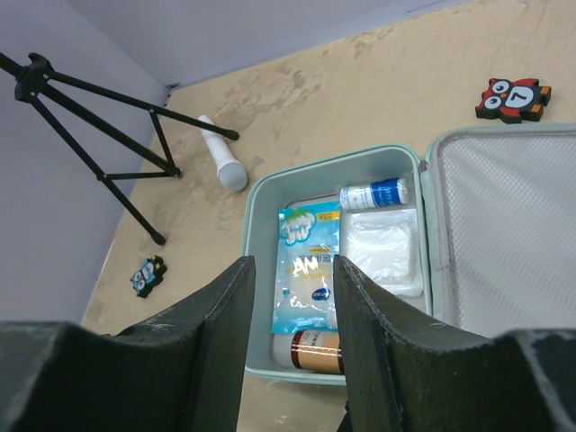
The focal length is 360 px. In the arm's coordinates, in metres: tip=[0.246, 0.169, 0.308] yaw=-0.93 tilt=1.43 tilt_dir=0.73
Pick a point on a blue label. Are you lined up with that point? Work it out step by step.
Blue label: pixel (384, 191)
Spot straight below the gripper: (442, 358)
Gap right in the picture ≈ -0.019 m
Gap up in the picture ≈ 0.185 m
Picture right, in the arm's axes = (cos(yaw), sin(yaw)) = (cos(-0.93), sin(-0.93)) = (0.598, -0.802)
Picture up, in the arm's axes = (-sin(yaw), cos(yaw)) = (0.802, 0.598)
Move = gap right × picture right + gap up × picture up = -0.019 × (0.598, -0.802) + 0.185 × (0.802, 0.598) = (0.137, 0.126) m
Target = tip + move = (0.246, 0.169) + (0.137, 0.126) = (0.383, 0.295) m
Length of the move = √(0.137² + 0.126²) = 0.186 m
Lined up (within 0.02 m)? 0.186 ≥ 0.02, so no
